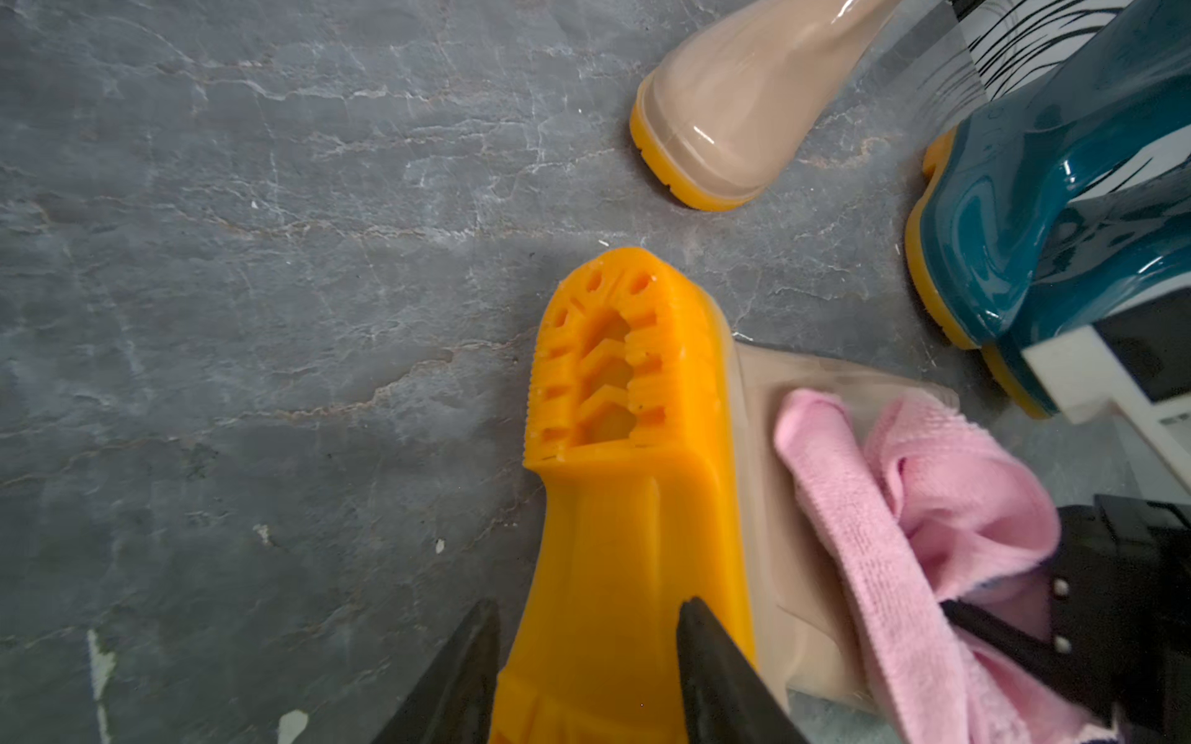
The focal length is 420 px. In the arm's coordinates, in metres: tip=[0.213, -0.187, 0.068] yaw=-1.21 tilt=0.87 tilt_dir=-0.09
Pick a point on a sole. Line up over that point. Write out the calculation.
Sole: pixel (634, 509)
Going straight down, the gripper lands at: (511, 574)
Offset right in the picture: about 0.015 m
Offset up in the picture: about 0.021 m
Picture right, in the arm's axes = (cos(yaw), sin(yaw)) = (cos(-1.21), sin(-1.21)) = (0.353, -0.936)
Picture up, in the arm's axes = (-sin(yaw), cos(yaw)) = (0.936, 0.353)
Move = offset right * picture right + offset up * picture up = 0.015 * (0.353, -0.936) + 0.021 * (0.936, 0.353) = (0.025, -0.007) m
Target = tip + move = (0.213, -0.187) + (0.025, -0.007) = (0.238, -0.194) m
Distance to move = sqrt(0.025^2 + (-0.007)^2) = 0.026 m
Lined up to begin with (within 0.02 m)? 0.026 >= 0.02, so no
